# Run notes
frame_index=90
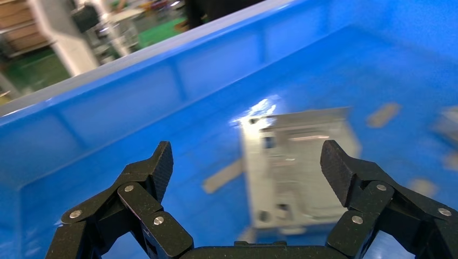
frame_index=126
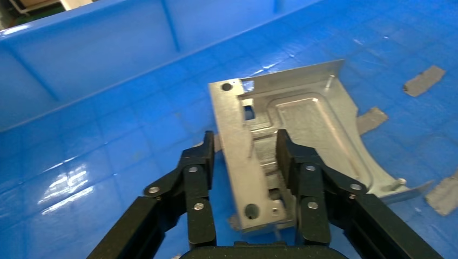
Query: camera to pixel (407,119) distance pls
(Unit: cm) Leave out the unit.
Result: 25.2
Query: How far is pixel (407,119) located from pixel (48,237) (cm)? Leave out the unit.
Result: 37.6
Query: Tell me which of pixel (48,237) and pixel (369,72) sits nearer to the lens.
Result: pixel (48,237)
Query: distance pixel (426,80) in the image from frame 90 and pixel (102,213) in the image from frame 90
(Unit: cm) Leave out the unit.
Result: 38.3
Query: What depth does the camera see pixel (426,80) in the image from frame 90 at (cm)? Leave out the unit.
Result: 30.1
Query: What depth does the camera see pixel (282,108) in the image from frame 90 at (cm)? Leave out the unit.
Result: 30.7
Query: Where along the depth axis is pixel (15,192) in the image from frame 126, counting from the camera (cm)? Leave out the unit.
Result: 24.1
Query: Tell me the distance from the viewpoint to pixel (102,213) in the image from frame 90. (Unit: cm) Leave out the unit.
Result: 9.8
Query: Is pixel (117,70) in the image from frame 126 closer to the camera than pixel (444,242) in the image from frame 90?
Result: no
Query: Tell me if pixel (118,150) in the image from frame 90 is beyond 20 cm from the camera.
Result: yes
